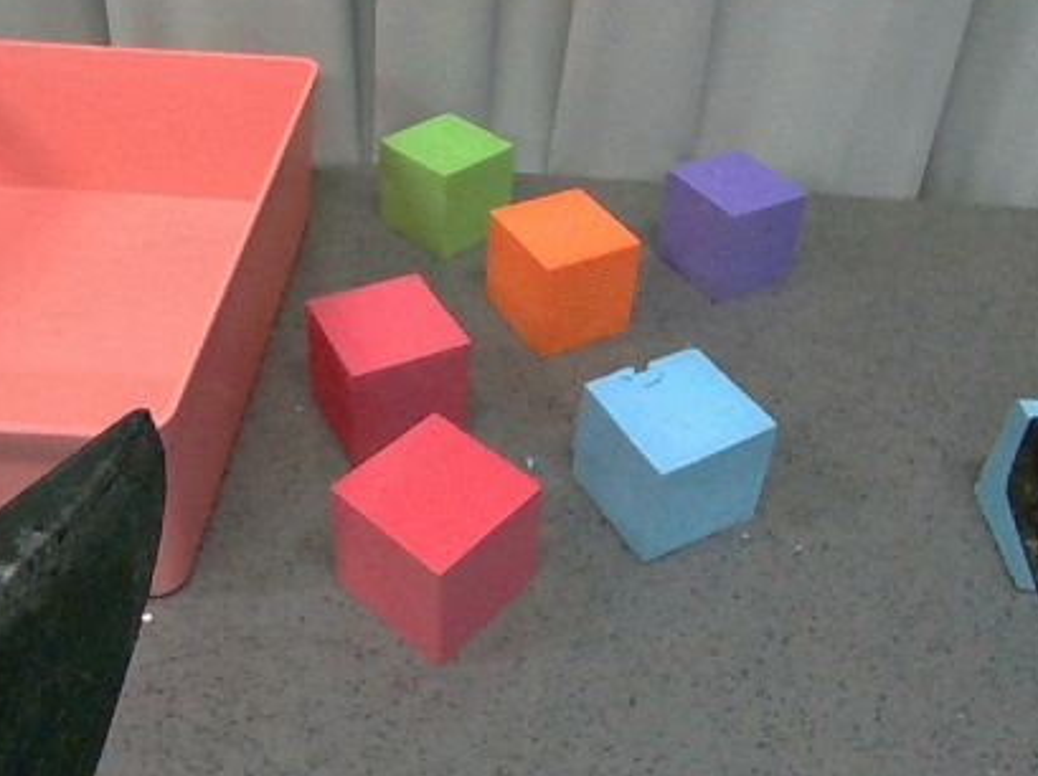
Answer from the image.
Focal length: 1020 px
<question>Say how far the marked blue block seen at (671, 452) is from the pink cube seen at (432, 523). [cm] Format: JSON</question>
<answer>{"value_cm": 10.5}</answer>
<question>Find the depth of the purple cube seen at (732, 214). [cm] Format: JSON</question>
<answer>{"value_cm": 57.4}</answer>
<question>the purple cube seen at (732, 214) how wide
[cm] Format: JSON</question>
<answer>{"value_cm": 8.0}</answer>
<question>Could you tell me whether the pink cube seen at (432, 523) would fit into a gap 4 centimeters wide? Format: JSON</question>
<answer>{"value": false}</answer>
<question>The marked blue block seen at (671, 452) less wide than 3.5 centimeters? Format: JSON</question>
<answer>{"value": false}</answer>
